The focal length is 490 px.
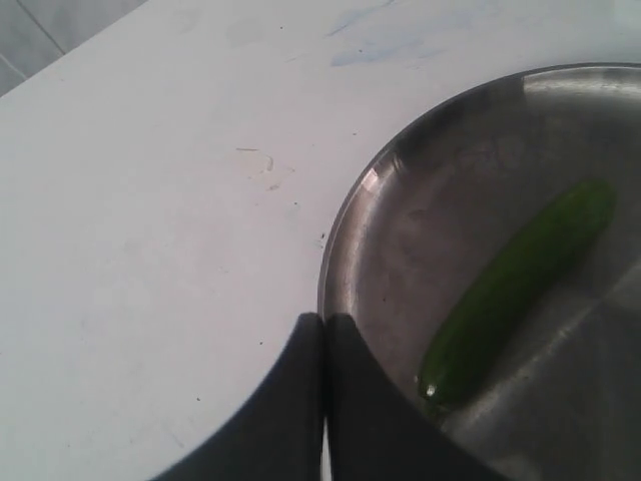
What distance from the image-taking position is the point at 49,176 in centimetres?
36.0

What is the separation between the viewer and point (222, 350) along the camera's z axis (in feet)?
0.855

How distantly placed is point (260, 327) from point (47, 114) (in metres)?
0.270

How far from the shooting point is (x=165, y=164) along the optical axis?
1.106 feet

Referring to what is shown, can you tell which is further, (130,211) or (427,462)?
(130,211)

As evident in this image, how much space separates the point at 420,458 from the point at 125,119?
36.1 centimetres

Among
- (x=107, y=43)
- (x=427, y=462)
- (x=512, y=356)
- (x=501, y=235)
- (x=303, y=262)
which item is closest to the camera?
(x=427, y=462)

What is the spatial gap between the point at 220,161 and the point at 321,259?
104 mm

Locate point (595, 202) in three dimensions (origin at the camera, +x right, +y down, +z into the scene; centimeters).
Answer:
(12.6, -0.7, 22.7)

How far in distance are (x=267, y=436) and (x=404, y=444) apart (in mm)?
19

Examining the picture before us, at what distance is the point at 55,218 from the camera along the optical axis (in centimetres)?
33.8

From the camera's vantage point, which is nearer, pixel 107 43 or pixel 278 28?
pixel 278 28

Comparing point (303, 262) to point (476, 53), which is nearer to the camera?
point (303, 262)

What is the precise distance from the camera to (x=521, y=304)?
0.216 metres

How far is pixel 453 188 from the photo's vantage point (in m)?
0.257

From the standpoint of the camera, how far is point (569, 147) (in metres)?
0.249

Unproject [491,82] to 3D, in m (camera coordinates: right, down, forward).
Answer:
(0.099, -0.078, 0.285)

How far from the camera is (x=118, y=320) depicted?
0.286 metres

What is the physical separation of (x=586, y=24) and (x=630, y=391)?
219 millimetres

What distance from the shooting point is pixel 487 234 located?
0.788ft

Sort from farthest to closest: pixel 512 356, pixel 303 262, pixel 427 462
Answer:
pixel 303 262
pixel 512 356
pixel 427 462

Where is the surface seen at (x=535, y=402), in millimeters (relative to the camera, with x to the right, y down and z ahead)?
(89, 75, 204)

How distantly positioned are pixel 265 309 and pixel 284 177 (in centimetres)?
8.4
